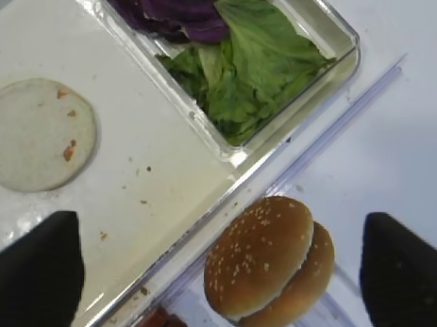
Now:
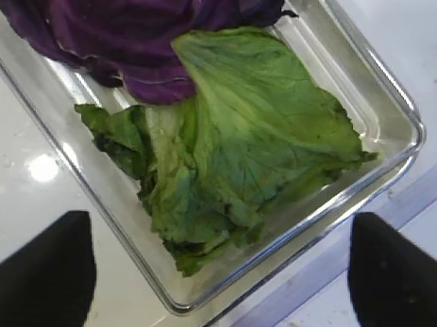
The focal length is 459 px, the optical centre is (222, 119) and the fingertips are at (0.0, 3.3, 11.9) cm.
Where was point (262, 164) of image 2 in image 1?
[271, 71]
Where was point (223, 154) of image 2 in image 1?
[248, 64]
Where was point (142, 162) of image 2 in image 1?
[197, 84]
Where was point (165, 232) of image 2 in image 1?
[217, 115]
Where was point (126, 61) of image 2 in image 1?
[186, 20]
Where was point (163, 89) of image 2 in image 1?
[210, 33]
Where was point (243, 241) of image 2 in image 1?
[265, 114]
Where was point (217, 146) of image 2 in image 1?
[245, 59]
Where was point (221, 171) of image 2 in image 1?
[248, 73]
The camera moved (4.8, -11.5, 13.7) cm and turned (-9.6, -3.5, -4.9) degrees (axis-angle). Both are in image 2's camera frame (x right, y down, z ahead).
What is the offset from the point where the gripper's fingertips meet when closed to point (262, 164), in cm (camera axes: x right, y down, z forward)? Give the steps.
Same point in image 1: (271, 71)
Lens distortion: small
With the camera's turn undone = (271, 71) rotated by (9.6, 3.5, 4.9) degrees = (309, -4)
Parallax in y = -4 − 164 = -168 px
Pixels from centre = -4 − 119 = -123 px
Depth = (focal length × move down − pixels from centre × move ahead) / parallax = (459 × (-11.5) − (-123) × 13.7) / (-168) = (-5278.5 − (-1685.1)) / (-168) = -3593.4 / (-168) = 21.4 cm
Right of the camera = (x − centre x) × depth / focal length = (262 − 222) × 21.4 / 459 = 1.9 cm
Down from the camera = (y − centre y) × depth / focal length = (164 − 119) × 21.4 / 459 = 2.1 cm
From the fingertips = (right, down, depth) − fingertips = (1.9, 2.1, 21.4) − (0.0, 3.3, 11.9) = (1.9, -1.2, 9.5) cm
Is that point where the fingertips would close? no
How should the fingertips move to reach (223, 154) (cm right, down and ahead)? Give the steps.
Same point in image 1: (248, 64)
Lens distortion: small
With the camera's turn undone = (248, 64) rotated by (9.6, 3.5, 4.9) degrees = (286, -13)
Parallax in y = -13 − 154 = -167 px
Pixels from centre = -13 − 119 = -132 px
Depth = (focal length × move down − pixels from centre × move ahead) / parallax = (459 × (-11.5) − (-132) × 13.7) / (-167) = (-5278.5 − (-1808.4)) / (-167) = -3470.1 / (-167) = 20.8 cm
Right of the camera = (x − centre x) × depth / focal length = (223 − 222) × 20.8 / 459 = 0.0 cm
Down from the camera = (y − centre y) × depth / focal length = (154 − 119) × 20.8 / 459 = 1.6 cm
From the fingertips = (right, down, depth) − fingertips = (0.0, 1.6, 20.8) − (0.0, 3.3, 11.9) = (0.0, -1.7, 8.9) cm
Is that point where the fingertips would close? no
